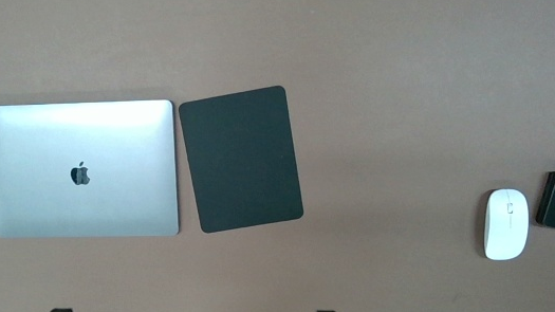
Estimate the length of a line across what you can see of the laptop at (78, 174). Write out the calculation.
Actual size ≈ 20.9 cm
Endpoints: (76, 104), (81, 236)
Apparent size = √((81 − 76)² + (236 − 104)²) = 132 px
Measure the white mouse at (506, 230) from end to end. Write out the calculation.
Actual size ≈ 11.0 cm
Endpoints: (506, 189), (506, 259)
Apparent size = 259 − 189 = 70 px
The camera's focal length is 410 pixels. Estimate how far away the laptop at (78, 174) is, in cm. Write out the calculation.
Distance = focal length × actual size / apparent size = 410 × 20.9 / 132 = 64.9 cm
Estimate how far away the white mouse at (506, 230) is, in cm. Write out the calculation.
Distance = focal length × actual size / apparent size = 410 × 11.0 / 70 = 64.4 cm
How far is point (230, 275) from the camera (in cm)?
66.9
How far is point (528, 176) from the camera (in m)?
0.625
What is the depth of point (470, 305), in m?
0.662
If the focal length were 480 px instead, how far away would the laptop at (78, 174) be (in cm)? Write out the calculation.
Distance = focal length × actual size / apparent size = 480 × 20.9 / 132 = 76.0 cm
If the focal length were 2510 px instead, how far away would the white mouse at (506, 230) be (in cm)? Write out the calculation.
Distance = focal length × actual size / apparent size = 2510 × 11.0 / 70 = 394.4 cm
